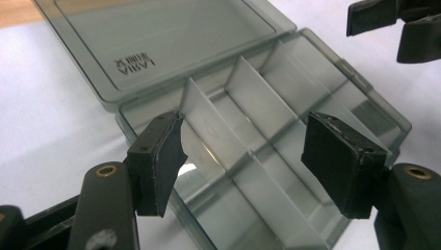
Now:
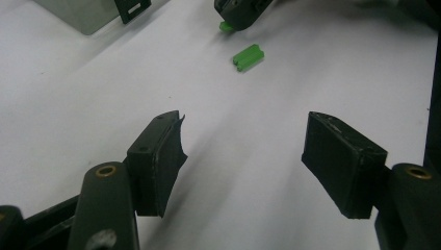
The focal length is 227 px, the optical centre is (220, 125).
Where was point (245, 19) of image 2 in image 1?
moved
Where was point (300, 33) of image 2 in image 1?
out of view
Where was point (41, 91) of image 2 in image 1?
out of view
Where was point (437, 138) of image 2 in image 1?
out of view
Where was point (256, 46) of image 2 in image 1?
out of view
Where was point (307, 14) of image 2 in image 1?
out of view
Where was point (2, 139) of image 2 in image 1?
out of view
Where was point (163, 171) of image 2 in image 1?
on the gripper
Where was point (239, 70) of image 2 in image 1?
out of view
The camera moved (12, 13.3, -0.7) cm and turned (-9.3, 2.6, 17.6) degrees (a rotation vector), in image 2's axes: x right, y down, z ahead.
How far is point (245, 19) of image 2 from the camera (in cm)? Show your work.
Same point in image 1: it moved, so can't triangulate
Depth by eye ~ 15.5 cm
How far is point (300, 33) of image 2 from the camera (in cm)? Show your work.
Same point in image 1: out of view, so can't triangulate
Depth by eye ~ 19.3 cm
